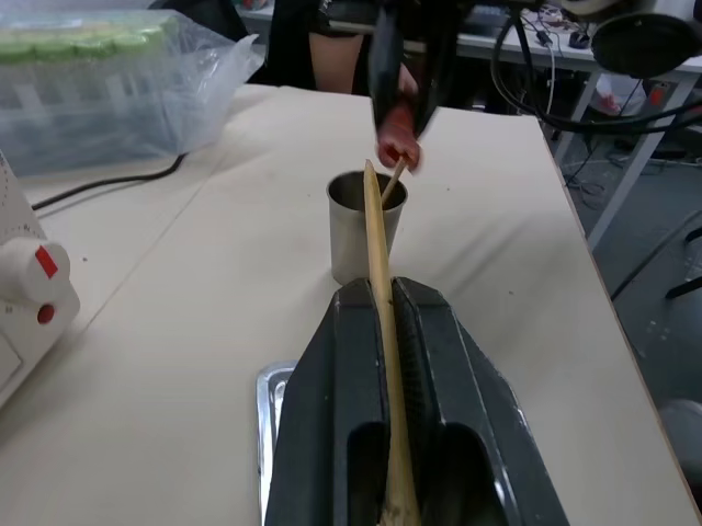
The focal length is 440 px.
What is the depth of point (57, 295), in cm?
25.8
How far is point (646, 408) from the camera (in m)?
0.282
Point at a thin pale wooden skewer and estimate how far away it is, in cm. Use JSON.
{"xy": [400, 510], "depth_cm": 6.5}
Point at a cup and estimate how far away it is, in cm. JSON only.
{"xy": [344, 191], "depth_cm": 34.5}
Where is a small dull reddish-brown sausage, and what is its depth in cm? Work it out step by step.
Pixel: (398, 143)
Endpoints: (377, 135), (414, 135)
Span in pixels = 414 − 377 = 37 px
True span ≈ 1.6 cm
Depth = focal length × true span ÷ span in pixels = 440 × 1.6 ÷ 37 = 19.0 cm
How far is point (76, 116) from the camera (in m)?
0.461
